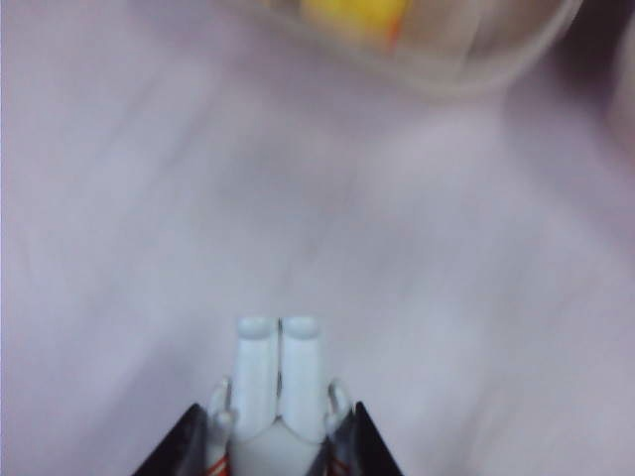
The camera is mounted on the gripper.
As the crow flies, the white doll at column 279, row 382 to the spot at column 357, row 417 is 2.8cm.
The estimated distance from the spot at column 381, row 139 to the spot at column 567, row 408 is 13.9cm.
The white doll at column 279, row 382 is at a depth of 11.2cm.
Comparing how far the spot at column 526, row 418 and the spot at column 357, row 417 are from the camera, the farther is the spot at column 526, row 418.
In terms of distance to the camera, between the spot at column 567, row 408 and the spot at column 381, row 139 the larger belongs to the spot at column 381, row 139.
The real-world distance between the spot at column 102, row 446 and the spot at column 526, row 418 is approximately 17.1cm.
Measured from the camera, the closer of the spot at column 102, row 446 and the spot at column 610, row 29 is the spot at column 102, row 446.
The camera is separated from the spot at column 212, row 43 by 23.9cm.
